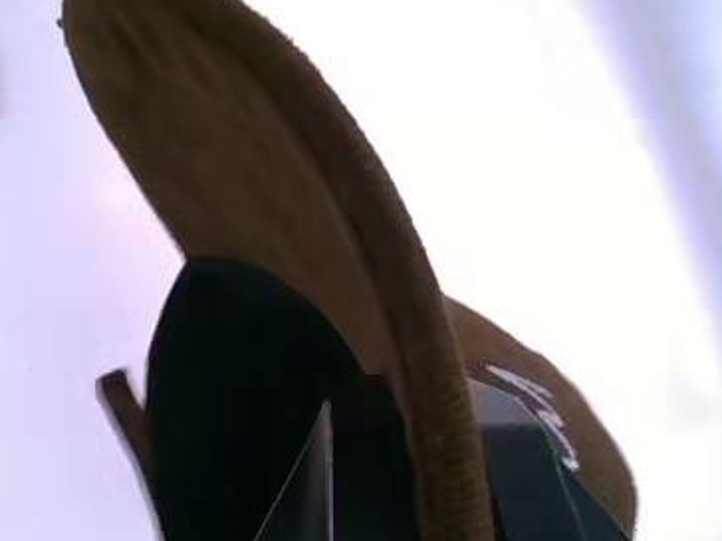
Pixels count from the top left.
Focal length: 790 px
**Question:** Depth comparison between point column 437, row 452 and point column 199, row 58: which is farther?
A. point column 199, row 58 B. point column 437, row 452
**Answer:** A

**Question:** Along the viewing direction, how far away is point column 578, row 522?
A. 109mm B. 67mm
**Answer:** B

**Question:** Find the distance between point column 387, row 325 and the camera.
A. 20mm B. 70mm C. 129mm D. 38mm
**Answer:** B

